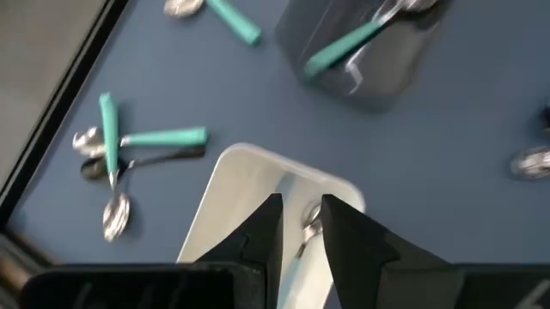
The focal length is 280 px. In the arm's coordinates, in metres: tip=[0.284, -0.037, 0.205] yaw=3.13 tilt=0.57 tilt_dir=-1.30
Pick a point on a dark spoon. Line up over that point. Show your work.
Dark spoon: pixel (94, 172)
Where the gripper would land: (320, 210)
Offset right in the image ≈ -0.295 m
Offset up in the image ≈ 0.050 m
Image right, in the arm's axes = (cos(yaw), sin(yaw)) = (cos(3.13), sin(3.13)) = (-1.000, 0.012)
Image up, in the arm's axes = (-sin(yaw), cos(yaw)) = (-0.012, -1.000)
Move = offset right · image right + offset up · image up = -0.295 · (-1.000, 0.012) + 0.050 · (-0.012, -1.000) = (0.294, -0.054) m
Goal = tip + move = (0.284, -0.037) + (0.294, -0.054) = (0.578, -0.091) m
Distance to move = √(0.294² + (-0.054)²) = 0.299 m
Lined up before moving (within 0.02 m)? 0.299 ≥ 0.02, so no
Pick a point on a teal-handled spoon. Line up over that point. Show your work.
Teal-handled spoon: pixel (331, 54)
Where the gripper would land: (320, 210)
Offset right in the image ≈ 0.019 m
Offset up in the image ≈ 0.178 m
Image right, in the arm's axes = (cos(yaw), sin(yaw)) = (cos(3.13), sin(3.13)) = (-1.000, 0.012)
Image up, in the arm's axes = (-sin(yaw), cos(yaw)) = (-0.012, -1.000)
Move = offset right · image right + offset up · image up = 0.019 · (-1.000, 0.012) + 0.178 · (-0.012, -1.000) = (-0.021, -0.178) m
Goal = tip + move = (0.284, -0.037) + (-0.021, -0.178) = (0.263, -0.215) m
Distance to move = √((-0.021)² + (-0.178)²) = 0.179 m
Lined up before moving (within 0.02 m)? 0.179 ≥ 0.02, so no
